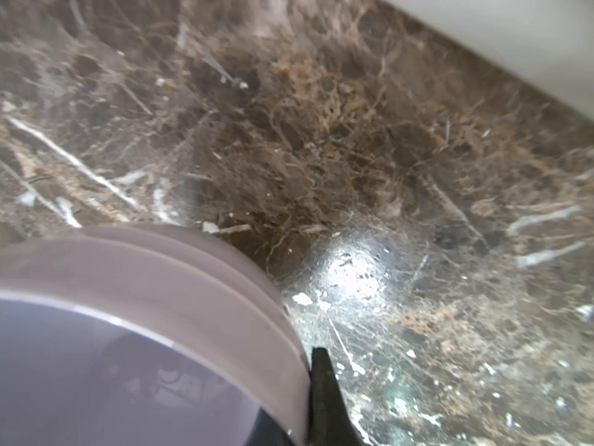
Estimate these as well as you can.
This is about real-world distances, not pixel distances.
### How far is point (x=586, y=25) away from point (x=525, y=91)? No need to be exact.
approx 2 cm

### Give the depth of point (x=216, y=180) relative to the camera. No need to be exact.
Estimated at 13 cm.

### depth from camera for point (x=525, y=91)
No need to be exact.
Looks like 8 cm.

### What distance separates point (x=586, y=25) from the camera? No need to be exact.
Roughly 7 cm.

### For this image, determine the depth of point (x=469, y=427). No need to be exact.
Around 15 cm.

